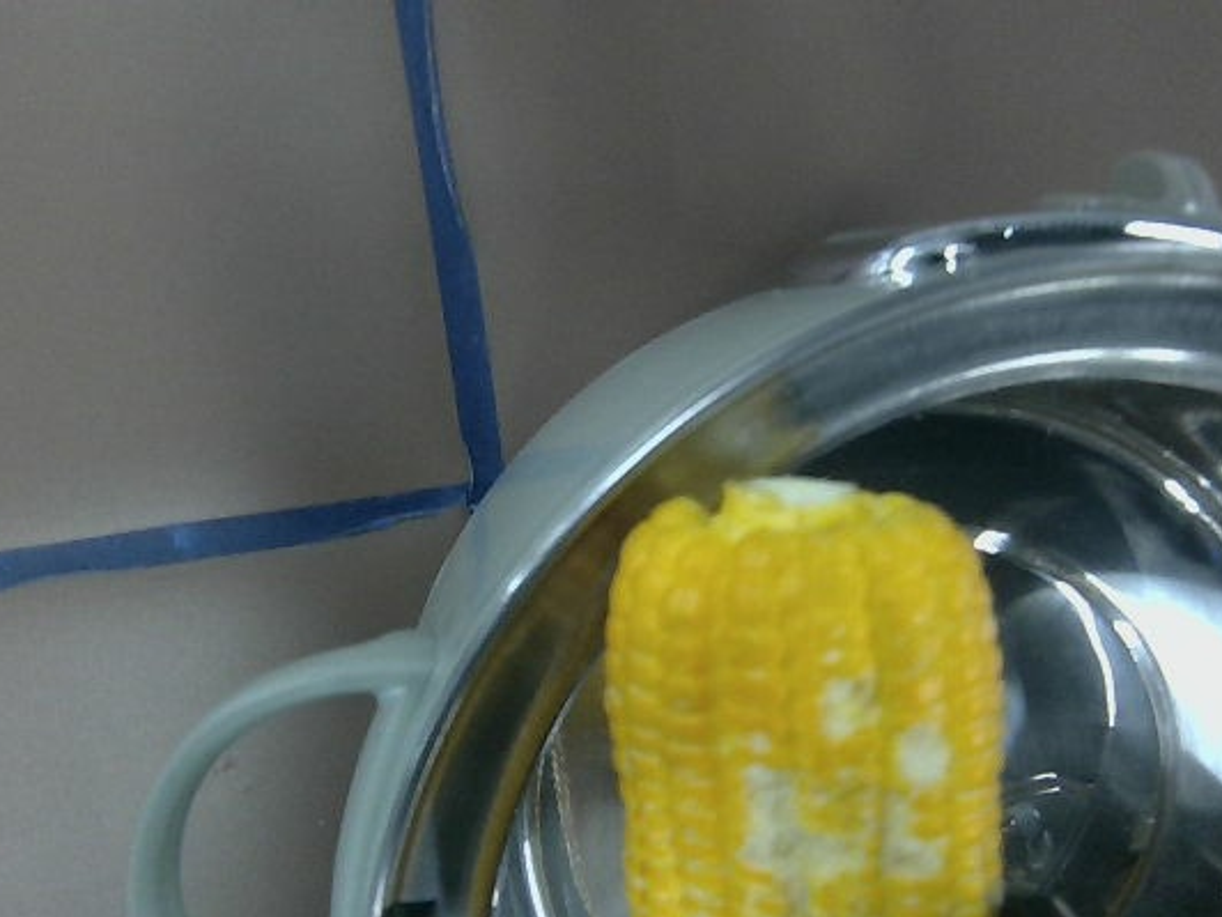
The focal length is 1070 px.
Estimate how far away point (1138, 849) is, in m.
0.271
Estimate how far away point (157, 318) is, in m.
0.264
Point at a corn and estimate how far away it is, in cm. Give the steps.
Location: (805, 667)
Opposite edges: (621, 790), (998, 790)
Span in the image = 998 - 621 = 377 px
Real span ≈ 5.1 cm
Distance from the camera = focal length · real span / span in the image = 1070 · 5.1 / 377 = 14.5 cm
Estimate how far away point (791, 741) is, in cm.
13.8
